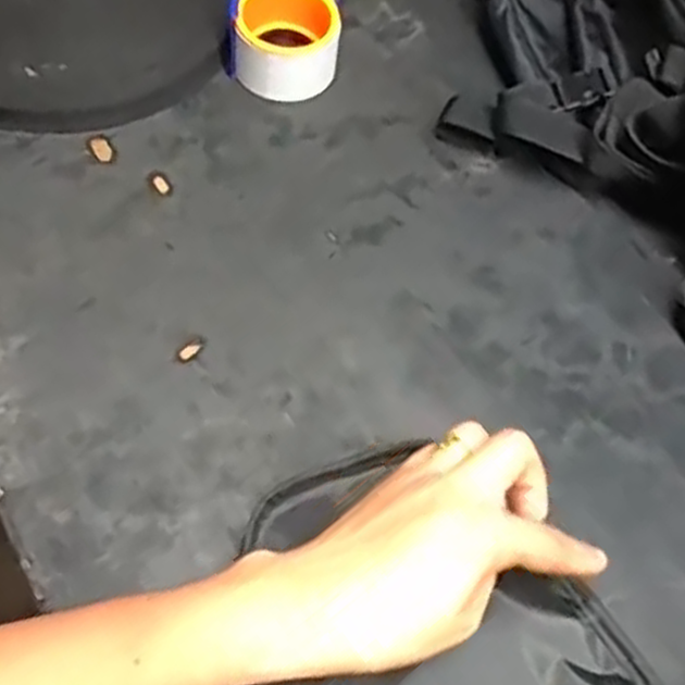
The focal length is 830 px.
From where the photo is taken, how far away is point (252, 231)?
1.883ft

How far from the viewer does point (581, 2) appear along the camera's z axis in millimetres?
667

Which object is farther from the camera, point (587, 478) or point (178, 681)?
point (587, 478)

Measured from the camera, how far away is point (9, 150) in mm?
597

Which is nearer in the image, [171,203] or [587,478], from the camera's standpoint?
[587,478]

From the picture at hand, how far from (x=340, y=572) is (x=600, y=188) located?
1.335 ft

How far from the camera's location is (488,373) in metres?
0.532

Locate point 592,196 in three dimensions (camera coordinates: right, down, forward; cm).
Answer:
(18.6, -10.9, 61.9)

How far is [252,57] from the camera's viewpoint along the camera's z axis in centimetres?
62.9

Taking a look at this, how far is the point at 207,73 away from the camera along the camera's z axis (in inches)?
25.48

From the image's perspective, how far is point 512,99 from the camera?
0.600 metres

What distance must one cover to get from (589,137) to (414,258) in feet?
0.523

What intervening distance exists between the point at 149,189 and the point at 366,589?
371mm

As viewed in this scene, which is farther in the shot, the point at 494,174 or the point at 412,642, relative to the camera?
the point at 494,174

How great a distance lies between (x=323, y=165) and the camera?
619mm

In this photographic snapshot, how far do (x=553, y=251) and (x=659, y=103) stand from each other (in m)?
0.118

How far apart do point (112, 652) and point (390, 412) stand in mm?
238

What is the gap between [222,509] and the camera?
46.5 cm

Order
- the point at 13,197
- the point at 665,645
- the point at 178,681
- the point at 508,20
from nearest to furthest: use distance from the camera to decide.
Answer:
1. the point at 178,681
2. the point at 665,645
3. the point at 13,197
4. the point at 508,20

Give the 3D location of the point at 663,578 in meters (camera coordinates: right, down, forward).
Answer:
(0.177, 0.130, 0.461)

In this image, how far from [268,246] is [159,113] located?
15.5 cm

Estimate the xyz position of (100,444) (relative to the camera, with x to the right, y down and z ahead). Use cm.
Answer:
(-13.9, 5.8, 47.4)

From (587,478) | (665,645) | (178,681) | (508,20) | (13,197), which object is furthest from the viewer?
(508,20)
